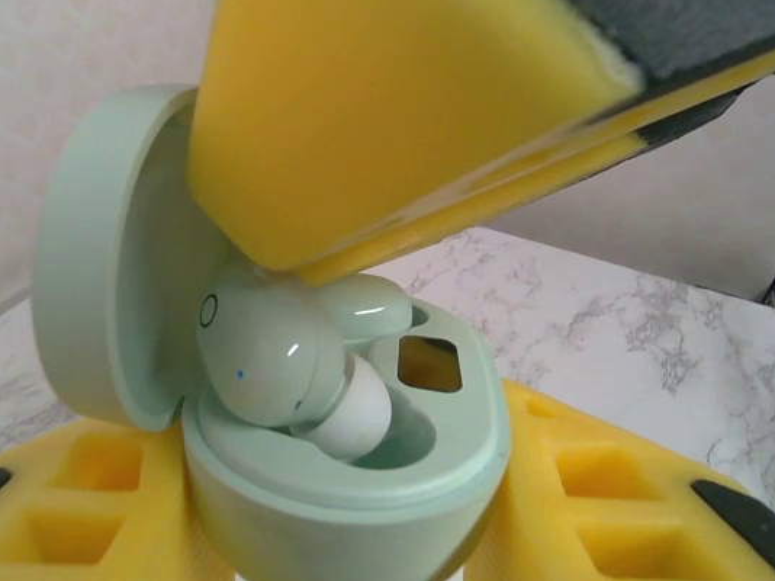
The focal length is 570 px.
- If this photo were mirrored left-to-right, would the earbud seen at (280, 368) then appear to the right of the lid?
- No
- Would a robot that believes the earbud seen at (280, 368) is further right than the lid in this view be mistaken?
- No
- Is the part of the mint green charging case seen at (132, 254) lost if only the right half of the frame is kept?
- Yes
